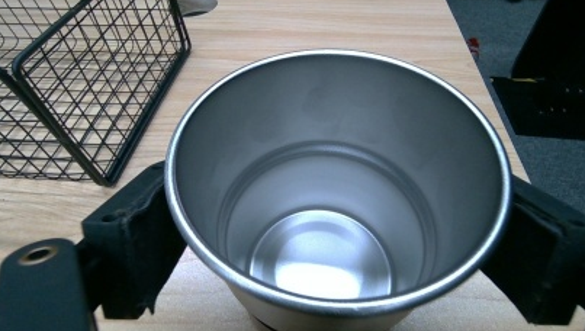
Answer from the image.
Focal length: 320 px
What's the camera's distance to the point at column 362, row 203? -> 4.5 inches
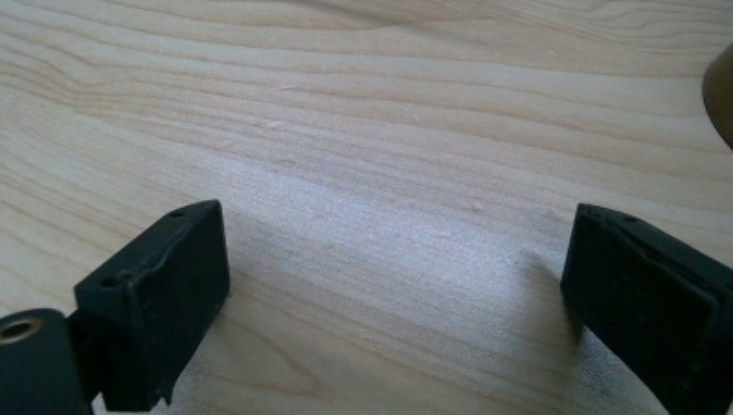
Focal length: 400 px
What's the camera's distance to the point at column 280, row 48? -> 5.4 inches
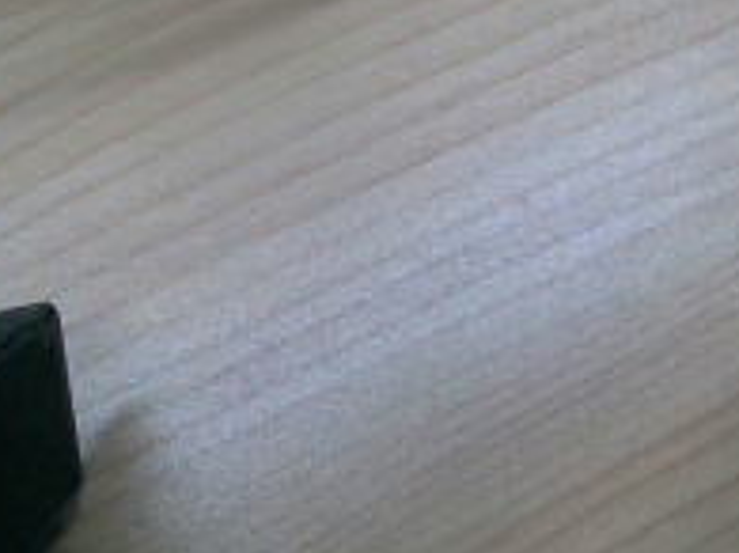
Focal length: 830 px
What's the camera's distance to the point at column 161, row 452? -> 4.0 inches
